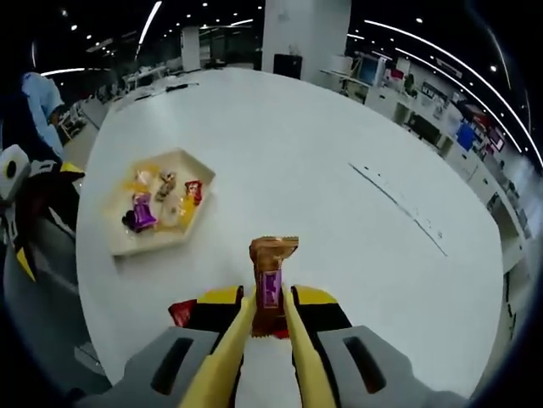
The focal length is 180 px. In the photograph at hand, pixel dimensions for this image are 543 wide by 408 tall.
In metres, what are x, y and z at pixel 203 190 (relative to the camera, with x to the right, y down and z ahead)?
(-0.103, -0.027, 0.272)

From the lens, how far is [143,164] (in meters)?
0.280

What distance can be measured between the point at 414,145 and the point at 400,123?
203.1 cm

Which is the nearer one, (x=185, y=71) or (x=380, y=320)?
(x=380, y=320)

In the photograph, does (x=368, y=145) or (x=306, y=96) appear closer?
(x=368, y=145)

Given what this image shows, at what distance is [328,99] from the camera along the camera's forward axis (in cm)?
69.6

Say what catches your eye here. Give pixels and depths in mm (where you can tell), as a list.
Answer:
- brown snack packet (271, 270): 127 mm
- tray (126, 247)
- desk (356, 110): 637 mm

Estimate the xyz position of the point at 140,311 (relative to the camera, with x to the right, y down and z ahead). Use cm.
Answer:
(-16.1, 13.0, 15.4)

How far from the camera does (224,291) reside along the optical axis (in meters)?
0.092

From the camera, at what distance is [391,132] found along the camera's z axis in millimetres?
547

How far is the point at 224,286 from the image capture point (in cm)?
19.2

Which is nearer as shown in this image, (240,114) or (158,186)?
(158,186)

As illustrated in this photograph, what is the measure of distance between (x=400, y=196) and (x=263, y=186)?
29.0cm

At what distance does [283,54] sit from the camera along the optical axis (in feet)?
6.041

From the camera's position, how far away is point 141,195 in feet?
0.813

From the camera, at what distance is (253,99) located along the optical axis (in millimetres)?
599

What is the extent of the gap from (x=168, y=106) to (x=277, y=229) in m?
0.699

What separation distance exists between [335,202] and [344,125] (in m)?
0.367
